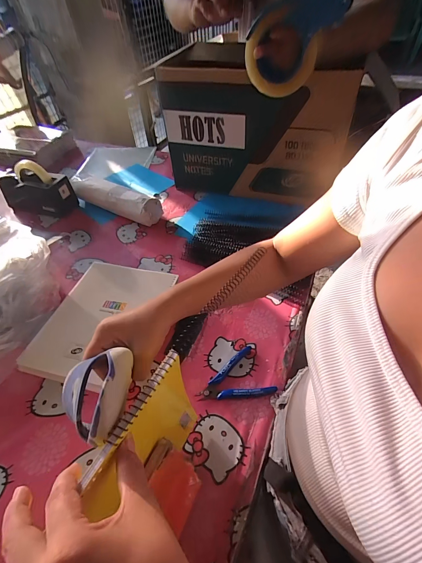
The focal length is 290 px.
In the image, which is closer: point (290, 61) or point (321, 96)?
point (290, 61)

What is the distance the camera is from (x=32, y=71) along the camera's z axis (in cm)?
203.5

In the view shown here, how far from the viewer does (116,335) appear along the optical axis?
0.317 meters

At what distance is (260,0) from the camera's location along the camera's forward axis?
81.1cm

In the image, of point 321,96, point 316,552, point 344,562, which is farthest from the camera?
point 321,96

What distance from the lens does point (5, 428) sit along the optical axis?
435mm

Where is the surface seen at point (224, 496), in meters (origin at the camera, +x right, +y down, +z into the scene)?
(0.017, 0.277, 0.350)

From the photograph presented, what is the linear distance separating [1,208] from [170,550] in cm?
101.0

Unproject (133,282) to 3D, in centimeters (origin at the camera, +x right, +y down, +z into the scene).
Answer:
(-15.9, 0.3, 59.7)

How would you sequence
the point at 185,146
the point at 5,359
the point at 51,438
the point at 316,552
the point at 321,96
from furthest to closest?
the point at 185,146 > the point at 321,96 > the point at 5,359 > the point at 51,438 > the point at 316,552

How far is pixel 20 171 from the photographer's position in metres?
0.809

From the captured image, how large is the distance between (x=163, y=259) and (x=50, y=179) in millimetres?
415

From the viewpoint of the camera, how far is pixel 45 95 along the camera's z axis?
2193 mm

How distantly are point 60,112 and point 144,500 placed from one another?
111.36 inches

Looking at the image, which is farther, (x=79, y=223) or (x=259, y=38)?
(x=79, y=223)

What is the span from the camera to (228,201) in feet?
2.709

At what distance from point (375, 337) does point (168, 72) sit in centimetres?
74.8

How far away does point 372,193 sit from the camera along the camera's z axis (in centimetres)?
23.3

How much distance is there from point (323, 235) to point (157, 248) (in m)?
0.472

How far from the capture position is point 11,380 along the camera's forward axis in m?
0.487

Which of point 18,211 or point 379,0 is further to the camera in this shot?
point 18,211

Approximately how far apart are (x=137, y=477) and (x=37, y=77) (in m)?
2.649

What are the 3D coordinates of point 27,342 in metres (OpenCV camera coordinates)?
(-0.336, 0.113, 0.523)
